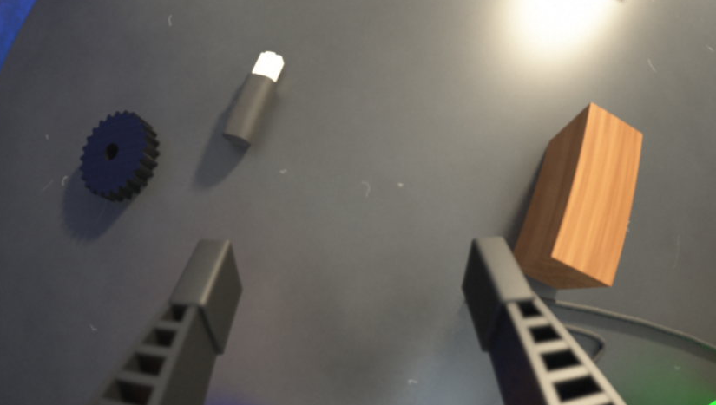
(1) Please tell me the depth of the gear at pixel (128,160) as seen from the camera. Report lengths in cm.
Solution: Close to 16.9cm.
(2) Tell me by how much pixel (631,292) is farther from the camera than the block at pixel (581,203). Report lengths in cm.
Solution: Close to 3.3cm.
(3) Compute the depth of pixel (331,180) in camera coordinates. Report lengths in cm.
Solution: Approximately 17.8cm.
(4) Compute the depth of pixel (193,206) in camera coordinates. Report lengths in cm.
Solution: Maybe 17.7cm.
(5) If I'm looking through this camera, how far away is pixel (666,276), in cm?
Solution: Looks like 15.9cm.
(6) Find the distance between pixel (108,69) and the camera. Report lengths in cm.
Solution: 20.2cm, roughly.
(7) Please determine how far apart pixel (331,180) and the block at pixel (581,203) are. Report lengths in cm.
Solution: It comes to 11.3cm.
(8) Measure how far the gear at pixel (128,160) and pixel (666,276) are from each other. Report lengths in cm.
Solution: Roughly 30.7cm.
